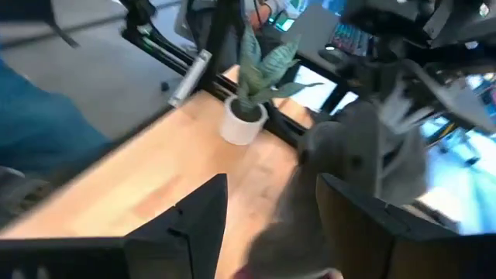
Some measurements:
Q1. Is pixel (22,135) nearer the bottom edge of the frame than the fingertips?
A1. No.

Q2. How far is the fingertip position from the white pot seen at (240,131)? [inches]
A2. My estimate: 17.2 inches.

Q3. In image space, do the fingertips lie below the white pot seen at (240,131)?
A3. Yes.

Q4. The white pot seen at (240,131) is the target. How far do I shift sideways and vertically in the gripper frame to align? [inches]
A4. It's 1.5 inches left and 4.6 inches down in the gripper's frame.

